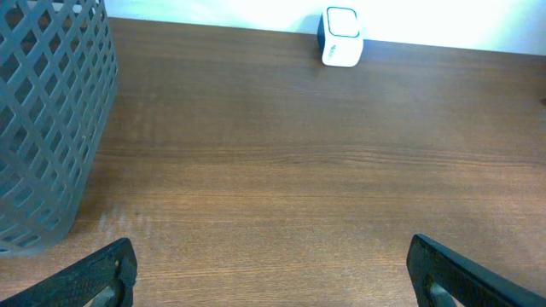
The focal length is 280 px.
The basket at <57, 52> is positioned to the gripper's left.
The forward offset of the basket at <57, 52> from the gripper's fingertips along the gripper's axis is 8.8 in.
To line the gripper up with the basket at <57, 52> in its own frame, it must move 1.7 in up.
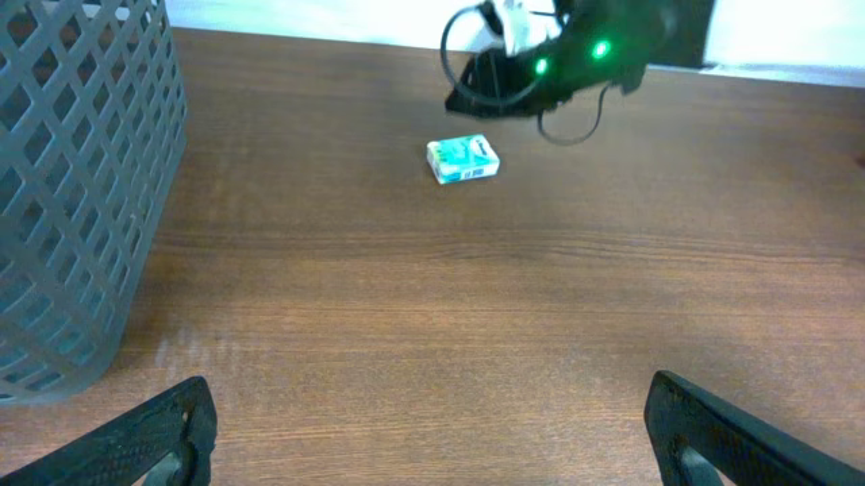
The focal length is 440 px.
The basket at <91, 83> is positioned to the gripper's left.
The forward offset of the basket at <91, 83> from the gripper's fingertips along the gripper's axis is 8.8 in.
To line the gripper up with the basket at <91, 83> in its own frame, it must move 1.7 in up.
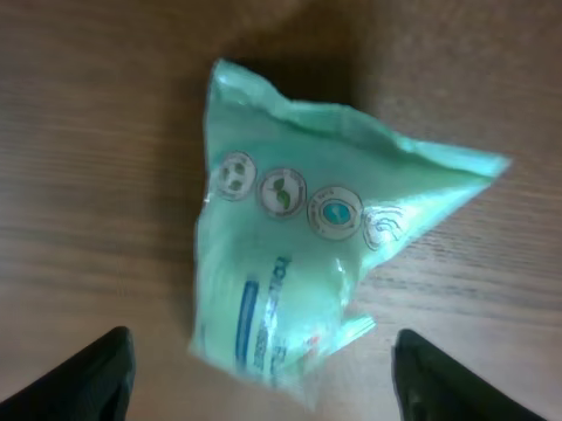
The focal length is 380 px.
The pale green pouch at <331, 188> is positioned to the gripper's right.
The forward offset of the pale green pouch at <331, 188> from the gripper's fingertips along the gripper's axis is 0.9 in.
To line the gripper up with the pale green pouch at <331, 188> in its own frame, it must move 1.3 in up.
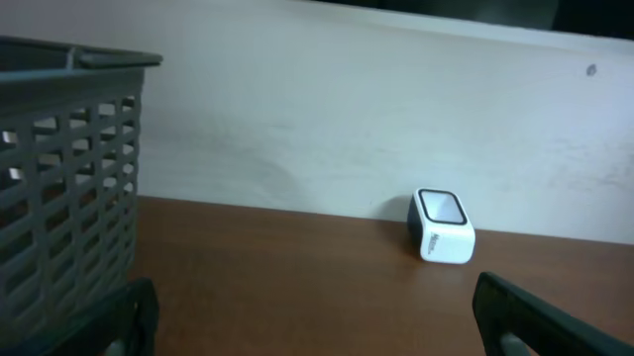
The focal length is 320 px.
The basket at <71, 84> is positioned to the gripper's left.
The forward offset of the basket at <71, 84> from the gripper's fingertips along the gripper's axis is 5.7 in.
To line the gripper up with the basket at <71, 84> in its own frame, it must move 1.4 in up.
